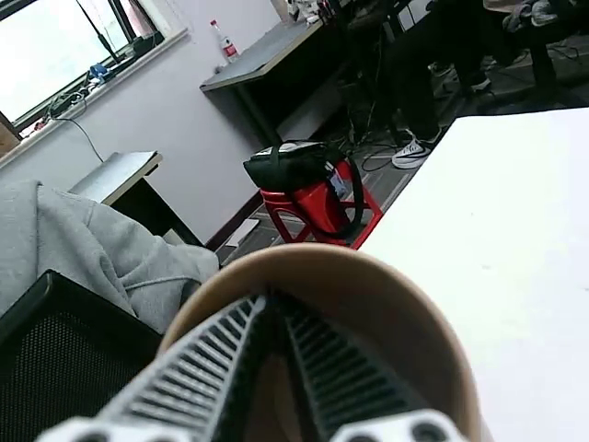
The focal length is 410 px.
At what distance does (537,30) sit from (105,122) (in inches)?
70.10

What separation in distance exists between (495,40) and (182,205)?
5.257 ft

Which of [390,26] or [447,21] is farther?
[390,26]

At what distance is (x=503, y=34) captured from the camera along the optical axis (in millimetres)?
1433

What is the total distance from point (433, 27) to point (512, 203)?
1401mm

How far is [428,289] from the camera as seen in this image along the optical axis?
0.392 meters

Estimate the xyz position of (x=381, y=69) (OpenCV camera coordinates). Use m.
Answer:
(0.423, -0.749, 2.046)

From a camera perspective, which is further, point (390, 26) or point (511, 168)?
point (390, 26)

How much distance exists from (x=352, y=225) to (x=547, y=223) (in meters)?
1.132

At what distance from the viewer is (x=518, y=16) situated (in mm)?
1325

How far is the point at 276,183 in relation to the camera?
1374 mm

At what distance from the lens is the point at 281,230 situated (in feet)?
5.384

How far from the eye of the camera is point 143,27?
6.895ft

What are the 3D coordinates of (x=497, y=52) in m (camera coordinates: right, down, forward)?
(0.724, -0.606, 1.495)

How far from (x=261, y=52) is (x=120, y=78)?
0.680 m

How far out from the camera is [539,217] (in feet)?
1.260

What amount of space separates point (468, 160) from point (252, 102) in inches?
68.57

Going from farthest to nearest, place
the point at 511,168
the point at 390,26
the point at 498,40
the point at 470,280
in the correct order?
the point at 390,26 > the point at 498,40 > the point at 511,168 > the point at 470,280

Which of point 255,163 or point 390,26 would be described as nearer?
point 255,163

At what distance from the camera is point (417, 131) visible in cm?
192.0

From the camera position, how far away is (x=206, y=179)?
2.273m

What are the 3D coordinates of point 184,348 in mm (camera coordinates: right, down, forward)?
(-26, 29, 97)

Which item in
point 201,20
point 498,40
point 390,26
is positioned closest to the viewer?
point 498,40
